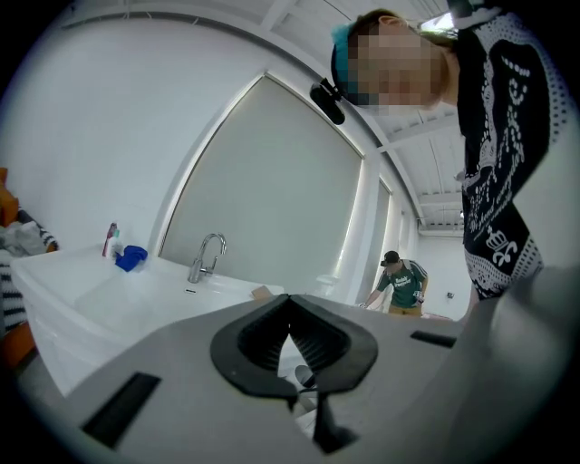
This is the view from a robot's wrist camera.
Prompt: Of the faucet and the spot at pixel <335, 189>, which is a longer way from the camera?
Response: The spot at pixel <335, 189>.

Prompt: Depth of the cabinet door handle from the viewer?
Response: I don't see the cabinet door handle anywhere in the frame.

